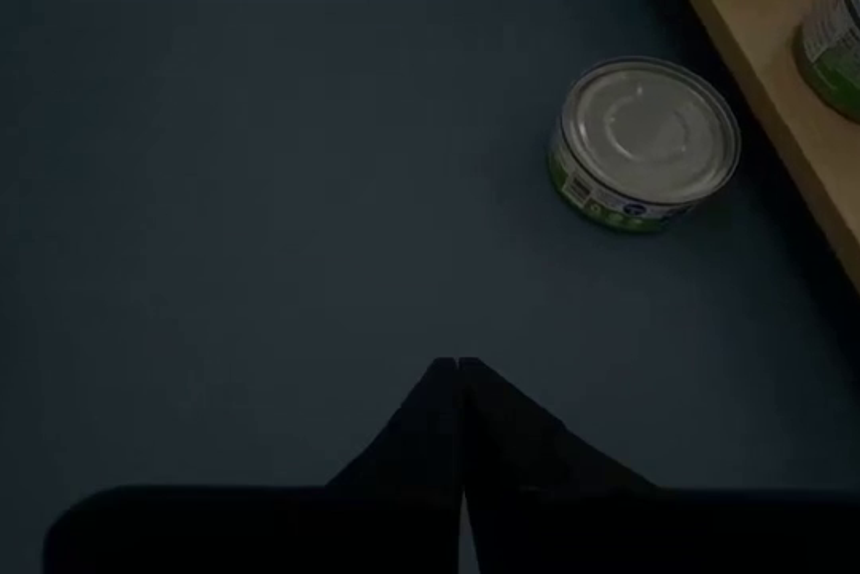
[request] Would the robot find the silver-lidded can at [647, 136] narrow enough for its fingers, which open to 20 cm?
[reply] yes
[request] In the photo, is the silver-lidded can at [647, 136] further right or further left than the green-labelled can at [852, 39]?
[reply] left
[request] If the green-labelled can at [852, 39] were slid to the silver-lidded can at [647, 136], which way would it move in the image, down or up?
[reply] down
